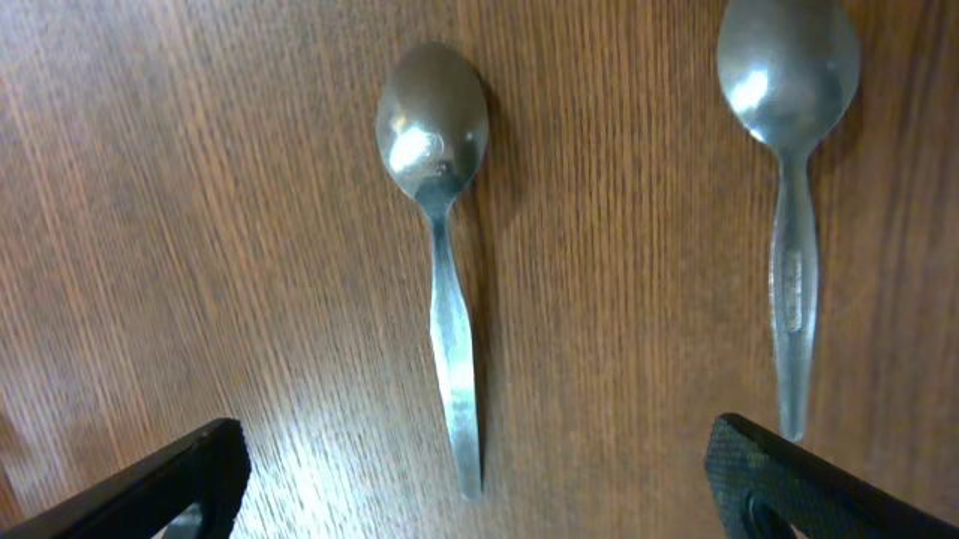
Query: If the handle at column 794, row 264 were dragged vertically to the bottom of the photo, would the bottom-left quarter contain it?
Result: No.
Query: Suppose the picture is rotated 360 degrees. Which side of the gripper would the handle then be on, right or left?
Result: Right.
